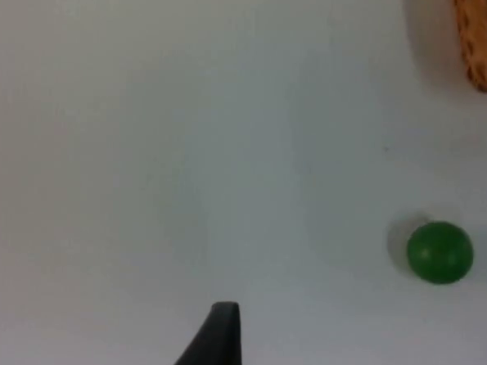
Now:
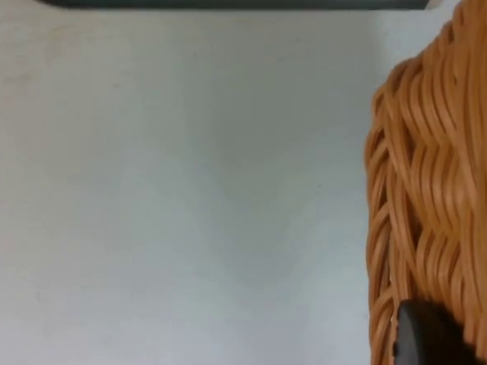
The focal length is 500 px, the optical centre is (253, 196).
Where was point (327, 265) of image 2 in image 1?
out of view
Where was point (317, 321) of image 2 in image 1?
out of view
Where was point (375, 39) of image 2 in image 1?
out of view
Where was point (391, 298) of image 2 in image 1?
moved
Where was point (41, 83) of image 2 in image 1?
out of view
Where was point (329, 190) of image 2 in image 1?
out of view
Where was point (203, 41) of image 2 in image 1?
out of view
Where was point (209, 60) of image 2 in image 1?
out of view
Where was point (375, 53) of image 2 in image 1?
out of view
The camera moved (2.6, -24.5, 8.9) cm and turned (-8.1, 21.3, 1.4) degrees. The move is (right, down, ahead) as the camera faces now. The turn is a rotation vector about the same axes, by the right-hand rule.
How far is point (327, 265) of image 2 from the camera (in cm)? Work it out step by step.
Match in image 1: out of view, so can't triangulate
Depth ≈ 38.9 cm
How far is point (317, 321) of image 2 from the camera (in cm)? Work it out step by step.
Match in image 1: out of view, so can't triangulate
Depth ≈ 37.9 cm
